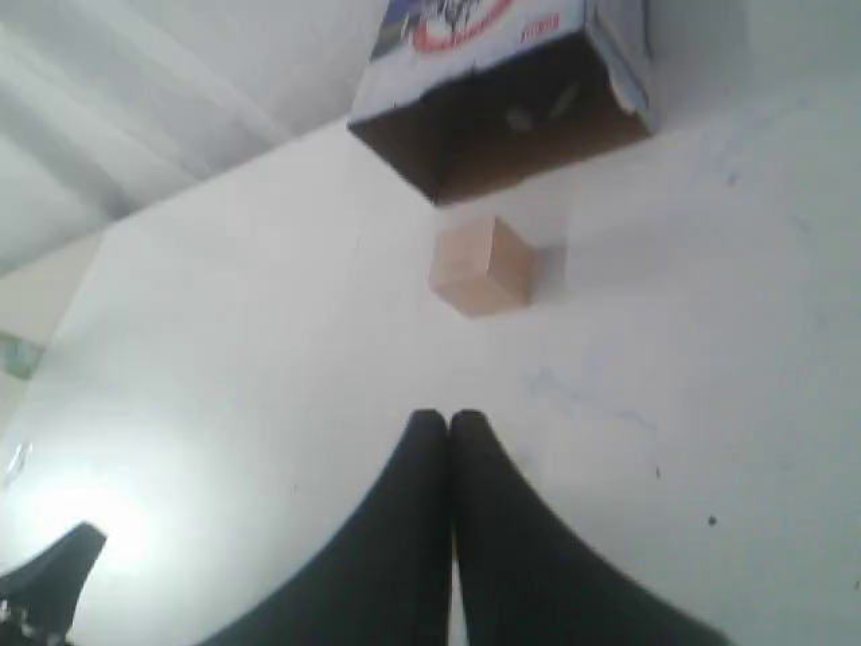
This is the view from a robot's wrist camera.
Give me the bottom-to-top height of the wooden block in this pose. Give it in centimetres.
6.1 cm
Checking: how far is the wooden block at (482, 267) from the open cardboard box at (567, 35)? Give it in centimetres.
18.4 cm
